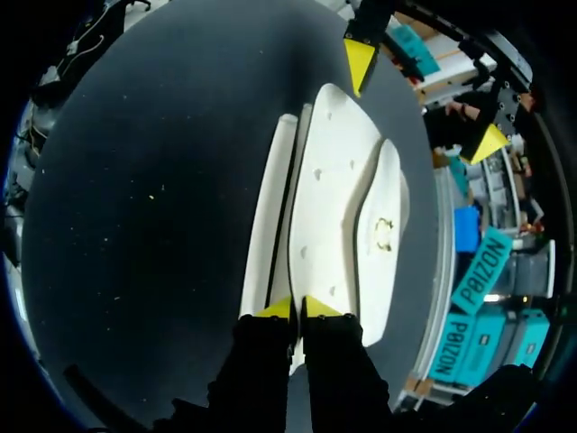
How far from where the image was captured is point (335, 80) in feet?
0.705

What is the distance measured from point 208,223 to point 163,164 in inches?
2.16

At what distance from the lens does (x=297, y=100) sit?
0.566 ft

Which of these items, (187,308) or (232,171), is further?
(232,171)

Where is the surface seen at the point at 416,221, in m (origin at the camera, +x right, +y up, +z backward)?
(0.225, 0.006, -0.314)

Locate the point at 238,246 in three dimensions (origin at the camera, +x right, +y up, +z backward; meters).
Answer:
(-0.044, -0.016, -0.134)

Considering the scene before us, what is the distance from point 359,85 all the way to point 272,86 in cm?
10.7

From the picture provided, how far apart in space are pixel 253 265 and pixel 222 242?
0.029 m

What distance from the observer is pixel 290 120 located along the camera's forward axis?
0.165 metres

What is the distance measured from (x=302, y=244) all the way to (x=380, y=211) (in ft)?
0.265

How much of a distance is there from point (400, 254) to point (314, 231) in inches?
8.57

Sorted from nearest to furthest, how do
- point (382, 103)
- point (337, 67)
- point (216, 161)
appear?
point (216, 161) → point (337, 67) → point (382, 103)

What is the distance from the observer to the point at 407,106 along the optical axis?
1.262 feet

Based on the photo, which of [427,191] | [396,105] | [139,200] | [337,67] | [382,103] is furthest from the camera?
[427,191]

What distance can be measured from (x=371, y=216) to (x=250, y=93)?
0.505 feet

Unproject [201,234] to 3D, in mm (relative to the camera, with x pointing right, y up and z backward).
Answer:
(-66, -7, -119)

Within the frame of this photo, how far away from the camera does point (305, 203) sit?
11.0cm

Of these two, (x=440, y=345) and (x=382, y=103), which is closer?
(x=382, y=103)

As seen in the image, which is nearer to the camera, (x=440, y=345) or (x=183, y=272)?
(x=183, y=272)

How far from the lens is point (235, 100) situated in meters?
0.135

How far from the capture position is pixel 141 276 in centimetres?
9.2

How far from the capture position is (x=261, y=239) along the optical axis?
0.143m

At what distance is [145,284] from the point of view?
93 mm
